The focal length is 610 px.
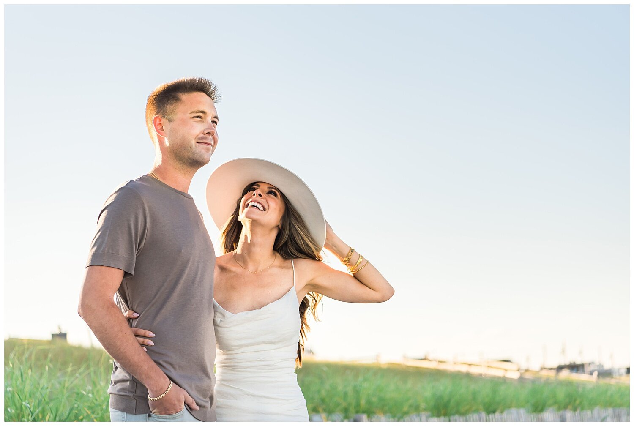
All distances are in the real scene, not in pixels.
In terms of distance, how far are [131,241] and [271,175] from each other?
1.29m

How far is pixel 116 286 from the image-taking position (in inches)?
81.3

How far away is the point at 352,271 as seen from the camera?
3.28 m

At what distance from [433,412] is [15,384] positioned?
4.81 m

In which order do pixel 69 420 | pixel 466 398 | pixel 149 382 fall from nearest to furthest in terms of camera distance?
1. pixel 149 382
2. pixel 69 420
3. pixel 466 398

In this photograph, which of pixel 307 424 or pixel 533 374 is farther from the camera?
pixel 533 374

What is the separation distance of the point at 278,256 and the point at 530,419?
6.18 meters

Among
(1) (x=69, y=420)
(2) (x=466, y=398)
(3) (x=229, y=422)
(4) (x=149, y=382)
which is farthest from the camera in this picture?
(2) (x=466, y=398)

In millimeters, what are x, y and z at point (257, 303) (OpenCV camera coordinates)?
(-297, 451, 3031)

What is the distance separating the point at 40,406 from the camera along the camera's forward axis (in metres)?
4.68

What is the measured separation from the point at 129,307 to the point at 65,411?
9.76 ft

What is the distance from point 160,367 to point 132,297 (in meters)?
0.27

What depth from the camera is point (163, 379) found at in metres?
2.12

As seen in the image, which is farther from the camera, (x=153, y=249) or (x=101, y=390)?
(x=101, y=390)

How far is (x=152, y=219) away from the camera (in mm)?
2199

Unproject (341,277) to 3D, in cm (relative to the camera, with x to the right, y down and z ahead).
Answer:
(13, 35, 328)

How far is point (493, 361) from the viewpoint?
30.2 ft

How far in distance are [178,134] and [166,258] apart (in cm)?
52

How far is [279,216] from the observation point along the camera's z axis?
132 inches

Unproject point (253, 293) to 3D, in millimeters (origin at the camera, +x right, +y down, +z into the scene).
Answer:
(-319, 407, 3068)

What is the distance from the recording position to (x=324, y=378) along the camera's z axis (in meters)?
7.38

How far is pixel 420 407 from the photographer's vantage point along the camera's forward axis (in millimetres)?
7508

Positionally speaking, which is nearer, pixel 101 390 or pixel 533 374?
pixel 101 390
